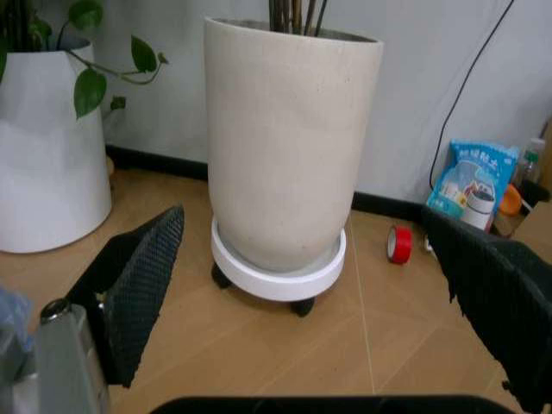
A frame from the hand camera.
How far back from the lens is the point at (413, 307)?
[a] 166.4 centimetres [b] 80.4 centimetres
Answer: [b]
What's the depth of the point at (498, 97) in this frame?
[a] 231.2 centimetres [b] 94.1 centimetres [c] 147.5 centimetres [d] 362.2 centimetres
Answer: [b]
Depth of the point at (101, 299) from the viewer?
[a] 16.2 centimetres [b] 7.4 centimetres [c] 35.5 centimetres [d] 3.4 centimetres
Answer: [b]
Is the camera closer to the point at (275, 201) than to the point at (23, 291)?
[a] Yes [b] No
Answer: [a]
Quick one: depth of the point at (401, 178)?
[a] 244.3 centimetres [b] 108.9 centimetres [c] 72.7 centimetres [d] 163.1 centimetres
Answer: [b]
